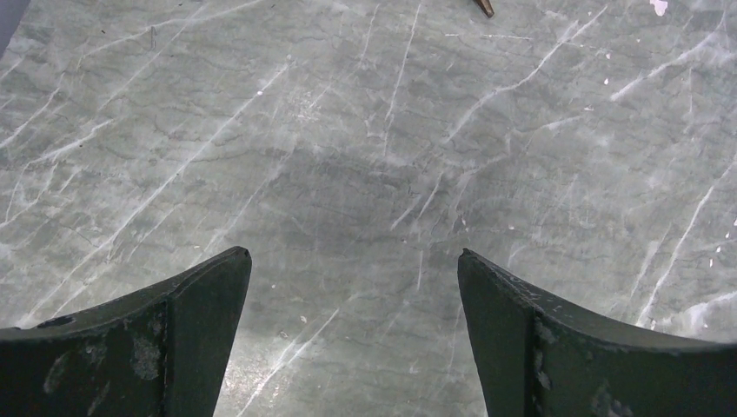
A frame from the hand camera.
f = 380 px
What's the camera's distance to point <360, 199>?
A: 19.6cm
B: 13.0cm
A: 19.6cm
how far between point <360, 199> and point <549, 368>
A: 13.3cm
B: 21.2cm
A: 13.3cm
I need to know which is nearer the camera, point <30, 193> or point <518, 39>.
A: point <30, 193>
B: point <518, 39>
A: point <30, 193>
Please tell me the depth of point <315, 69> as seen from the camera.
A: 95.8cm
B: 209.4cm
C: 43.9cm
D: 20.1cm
D: 20.1cm
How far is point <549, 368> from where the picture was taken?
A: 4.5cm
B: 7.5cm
B: 7.5cm
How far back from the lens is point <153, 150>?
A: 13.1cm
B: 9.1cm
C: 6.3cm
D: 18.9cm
D: 18.9cm
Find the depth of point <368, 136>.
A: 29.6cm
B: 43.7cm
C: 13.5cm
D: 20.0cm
D: 20.0cm
